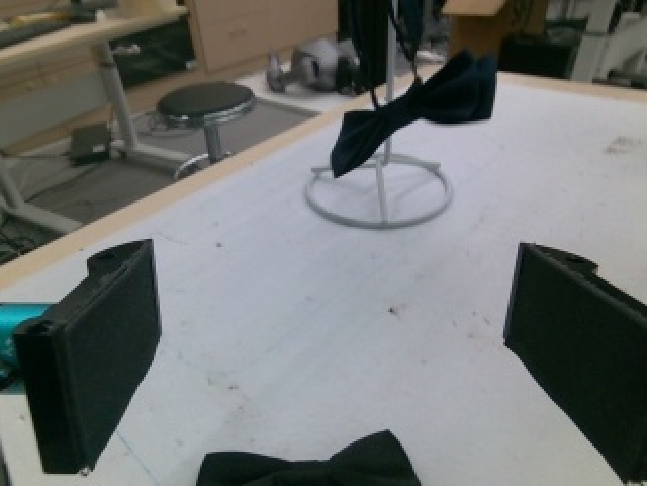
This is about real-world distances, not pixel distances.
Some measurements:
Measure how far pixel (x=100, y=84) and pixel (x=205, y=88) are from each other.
60.7 cm.
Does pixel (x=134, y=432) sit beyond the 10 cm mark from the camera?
Yep.
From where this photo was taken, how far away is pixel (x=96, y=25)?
133.1 cm.
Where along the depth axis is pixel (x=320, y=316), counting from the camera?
29.1 cm.
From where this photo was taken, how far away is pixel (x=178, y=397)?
24.1 cm.
